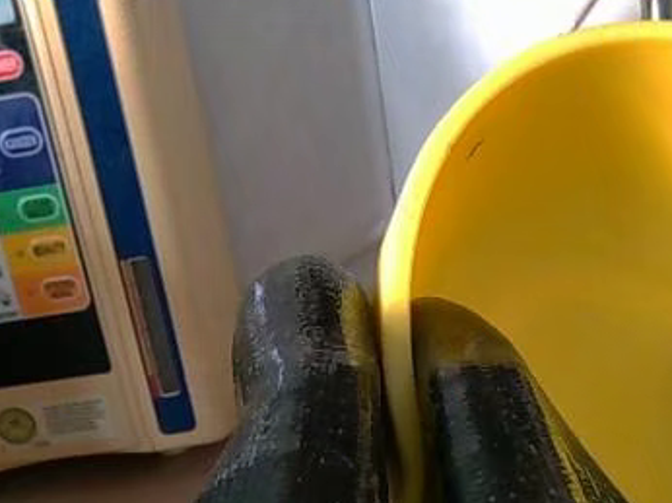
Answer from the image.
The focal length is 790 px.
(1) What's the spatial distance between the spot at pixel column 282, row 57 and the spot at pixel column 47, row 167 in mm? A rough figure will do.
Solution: 203
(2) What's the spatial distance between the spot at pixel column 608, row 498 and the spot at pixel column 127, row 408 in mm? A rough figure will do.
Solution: 341
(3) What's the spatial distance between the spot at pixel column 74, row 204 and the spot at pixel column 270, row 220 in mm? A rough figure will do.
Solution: 187
